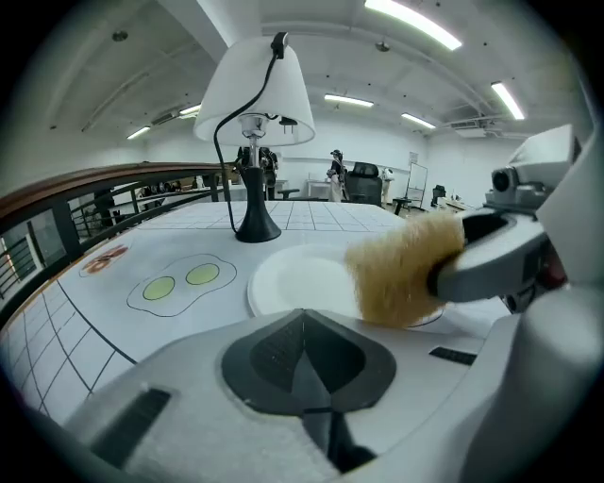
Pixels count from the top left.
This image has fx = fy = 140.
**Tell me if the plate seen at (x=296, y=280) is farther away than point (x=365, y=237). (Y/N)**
N.

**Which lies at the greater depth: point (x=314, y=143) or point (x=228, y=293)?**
Point (x=314, y=143).

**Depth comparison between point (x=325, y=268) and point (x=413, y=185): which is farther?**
Point (x=413, y=185).

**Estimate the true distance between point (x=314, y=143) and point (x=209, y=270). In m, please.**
About 5.01 m.

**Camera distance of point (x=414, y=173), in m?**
About 4.19 m.

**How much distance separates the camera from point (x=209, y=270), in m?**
About 0.18 m.

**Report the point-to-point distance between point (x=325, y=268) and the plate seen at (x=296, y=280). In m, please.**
About 0.05 m.

